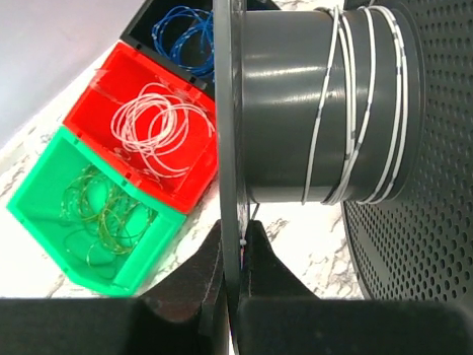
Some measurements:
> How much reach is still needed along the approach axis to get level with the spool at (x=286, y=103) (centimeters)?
2.9 cm.
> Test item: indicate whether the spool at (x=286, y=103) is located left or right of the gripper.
Right.
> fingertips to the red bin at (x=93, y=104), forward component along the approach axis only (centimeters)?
29.2 cm.
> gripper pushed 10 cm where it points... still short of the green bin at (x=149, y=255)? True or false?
True.
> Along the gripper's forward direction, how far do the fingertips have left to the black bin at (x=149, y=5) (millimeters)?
373 mm.
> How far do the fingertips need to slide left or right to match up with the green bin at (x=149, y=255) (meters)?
Left by 0.115 m.
